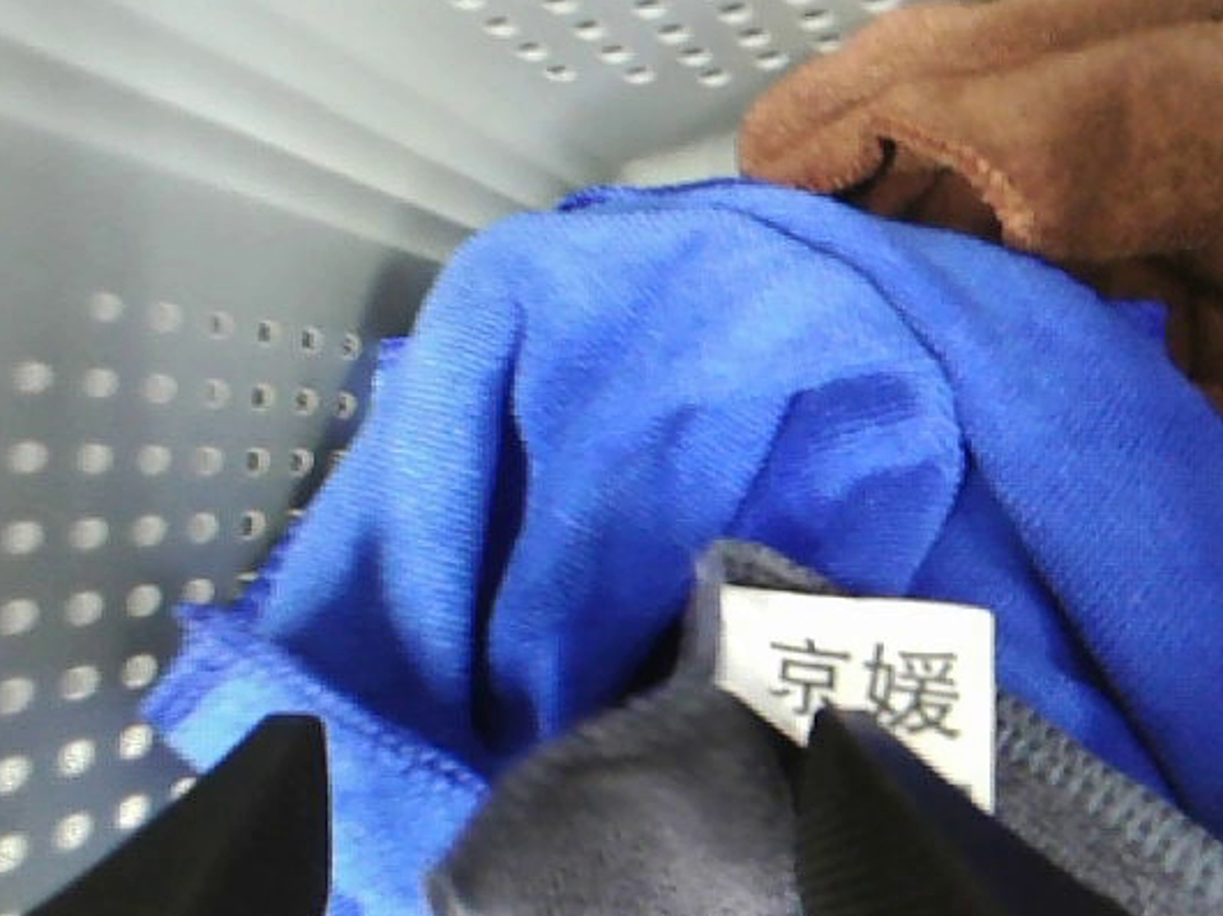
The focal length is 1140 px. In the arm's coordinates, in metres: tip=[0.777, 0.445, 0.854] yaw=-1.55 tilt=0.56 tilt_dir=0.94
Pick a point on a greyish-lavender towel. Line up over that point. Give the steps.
Greyish-lavender towel: at (624, 903)
Going straight down, the gripper lands at: (606, 765)
Error right in the image ≈ 0.000 m
Error up in the image ≈ -0.018 m
Image right, in the arm's axes = (cos(yaw), sin(yaw)) = (cos(-1.55), sin(-1.55)) = (0.021, -1.000)
Image up, in the arm's axes = (-sin(yaw), cos(yaw)) = (1.000, 0.021)
Move = error right × image right + error up × image up = 0.000 × (0.021, -1.000) + (-0.018) × (1.000, 0.021) = (-0.018, 0.000) m
New position = tip + move = (0.777, 0.445) + (-0.018, 0.000) = (0.759, 0.445) m
Distance to move = √((-0.018)² + 0.000²) = 0.018 m
Lined up to begin with (within 0.02 m)? 0.018 < 0.02, so yes
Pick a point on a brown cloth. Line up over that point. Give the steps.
Brown cloth: at (1074, 128)
Going straight down, the gripper lands at: (606, 765)
Error right in the image ≈ 0.045 m
Error up in the image ≈ 0.085 m
Image right, in the arm's axes = (cos(yaw), sin(yaw)) = (cos(-1.55), sin(-1.55)) = (0.021, -1.000)
Image up, in the arm's axes = (-sin(yaw), cos(yaw)) = (1.000, 0.021)
Move = error right × image right + error up × image up = 0.045 × (0.021, -1.000) + 0.085 × (1.000, 0.021) = (0.086, -0.043) m
New position = tip + move = (0.777, 0.445) + (0.086, -0.043) = (0.863, 0.402) m
Distance to move = √(0.086² + (-0.043)²) = 0.096 m
Lined up to begin with (within 0.02 m)? 0.096 ≥ 0.02, so no
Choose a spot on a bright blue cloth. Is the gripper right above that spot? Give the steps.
Bright blue cloth: at (753, 430)
Going straight down, the gripper lands at: (606, 765)
Error right in the image ≈ 0.007 m
Error up in the image ≈ 0.040 m
Image right, in the arm's axes = (cos(yaw), sin(yaw)) = (cos(-1.55), sin(-1.55)) = (0.021, -1.000)
Image up, in the arm's axes = (-sin(yaw), cos(yaw)) = (1.000, 0.021)
Move = error right × image right + error up × image up = 0.007 × (0.021, -1.000) + 0.040 × (1.000, 0.021) = (0.040, -0.006) m
New position = tip + move = (0.777, 0.445) + (0.040, -0.006) = (0.817, 0.439) m
Distance to move = √(0.040² + (-0.006)²) = 0.040 m
Lined up (within 0.02 m)? 0.040 ≥ 0.02, so no
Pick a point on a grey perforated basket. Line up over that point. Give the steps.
Grey perforated basket: at (35, 340)
Going straight down, the gripper lands at: (606, 765)
Error right in the image ≈ -0.073 m
Error up in the image ≈ 0.050 m
Image right, in the arm's axes = (cos(yaw), sin(yaw)) = (cos(-1.55), sin(-1.55)) = (0.021, -1.000)
Image up, in the arm's axes = (-sin(yaw), cos(yaw)) = (1.000, 0.021)
Move = error right × image right + error up × image up = -0.073 × (0.021, -1.000) + 0.050 × (1.000, 0.021) = (0.048, 0.074) m
New position = tip + move = (0.777, 0.445) + (0.048, 0.074) = (0.825, 0.519) m
Distance to move = √(0.048² + 0.074²) = 0.088 m
Lined up to begin with (within 0.02 m)? 0.088 ≥ 0.02, so no
